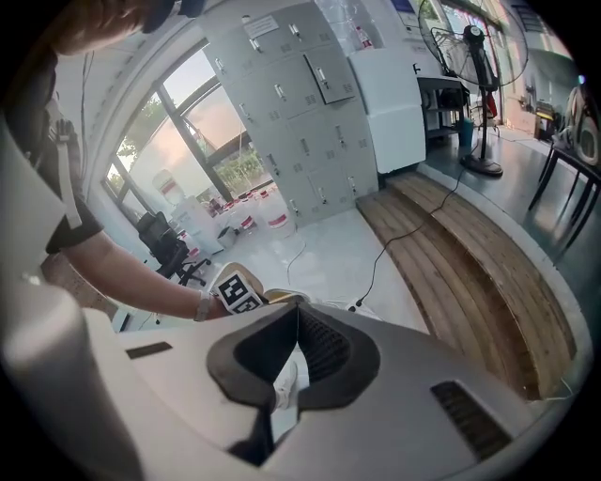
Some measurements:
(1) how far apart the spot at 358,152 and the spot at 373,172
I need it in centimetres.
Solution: 24.4 cm.
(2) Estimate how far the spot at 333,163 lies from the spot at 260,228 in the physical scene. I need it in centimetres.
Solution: 123.8 cm.
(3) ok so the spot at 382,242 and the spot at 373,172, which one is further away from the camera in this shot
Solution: The spot at 373,172.
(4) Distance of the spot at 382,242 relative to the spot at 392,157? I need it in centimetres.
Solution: 75.7 cm.
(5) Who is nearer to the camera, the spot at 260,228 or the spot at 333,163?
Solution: The spot at 333,163.
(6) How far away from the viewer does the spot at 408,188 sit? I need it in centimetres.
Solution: 97.7 cm.
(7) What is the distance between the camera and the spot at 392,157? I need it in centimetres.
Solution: 100.7 cm.
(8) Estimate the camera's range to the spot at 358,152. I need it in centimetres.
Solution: 105.9 cm.
